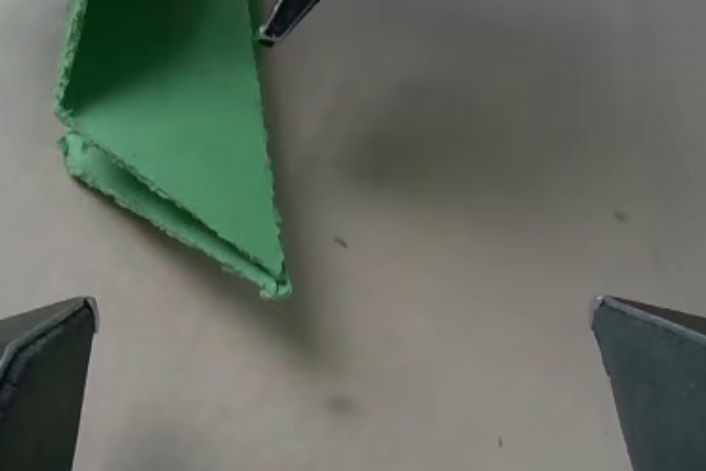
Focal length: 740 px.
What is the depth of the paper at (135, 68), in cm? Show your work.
Actual size ≈ 3.9 cm
Edges: (57, 75), (258, 58)
Size in pixels = sqrt((258 - 57)^2 + (75 - 58)^2) = 202 px
Depth = focal length * actual size / size in pixels = 740 * 3.9 / 202 = 14.3 cm
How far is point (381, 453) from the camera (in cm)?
12.6
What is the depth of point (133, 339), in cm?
12.5
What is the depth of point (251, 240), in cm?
11.7
